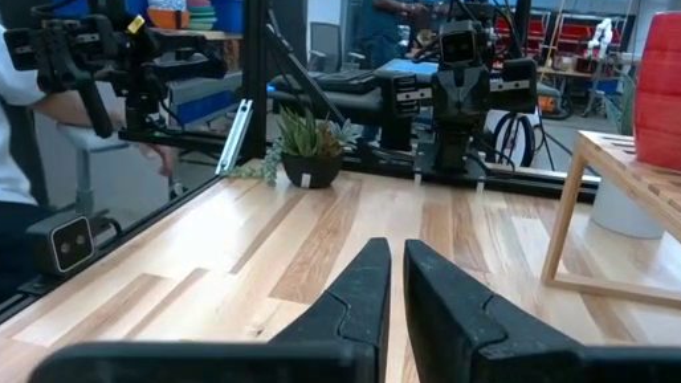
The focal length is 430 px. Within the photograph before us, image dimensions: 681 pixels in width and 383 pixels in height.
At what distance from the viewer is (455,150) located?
2.501 ft

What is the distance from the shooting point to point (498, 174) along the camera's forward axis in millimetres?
807

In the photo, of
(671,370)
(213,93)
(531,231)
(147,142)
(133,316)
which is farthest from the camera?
(213,93)

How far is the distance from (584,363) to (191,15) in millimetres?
2960

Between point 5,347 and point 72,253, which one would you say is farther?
point 72,253

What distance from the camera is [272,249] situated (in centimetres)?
51.9

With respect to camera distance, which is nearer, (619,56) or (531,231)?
(531,231)

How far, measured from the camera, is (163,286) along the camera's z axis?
433mm

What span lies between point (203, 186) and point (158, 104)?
0.331 m

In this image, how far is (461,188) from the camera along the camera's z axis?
0.762 m

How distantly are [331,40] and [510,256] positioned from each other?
377.5cm

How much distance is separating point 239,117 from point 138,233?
0.333 m

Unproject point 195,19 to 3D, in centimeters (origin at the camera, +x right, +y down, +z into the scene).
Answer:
(-88.3, -105.4, 265.3)

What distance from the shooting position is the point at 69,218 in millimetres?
438

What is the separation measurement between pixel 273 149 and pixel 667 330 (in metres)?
0.582

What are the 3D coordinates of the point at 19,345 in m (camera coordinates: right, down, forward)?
(-0.250, 0.120, 0.347)

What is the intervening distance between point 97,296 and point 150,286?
0.045m

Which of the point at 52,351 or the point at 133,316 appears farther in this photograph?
the point at 133,316

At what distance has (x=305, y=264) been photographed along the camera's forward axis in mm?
490

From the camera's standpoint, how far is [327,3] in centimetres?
390.7

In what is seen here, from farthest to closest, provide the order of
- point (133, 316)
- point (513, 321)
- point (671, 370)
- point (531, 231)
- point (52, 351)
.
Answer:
point (531, 231) → point (133, 316) → point (52, 351) → point (513, 321) → point (671, 370)

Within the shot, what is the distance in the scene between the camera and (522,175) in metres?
0.813

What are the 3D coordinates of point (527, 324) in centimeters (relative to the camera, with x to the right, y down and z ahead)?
(2.9, 2.0, 6.4)
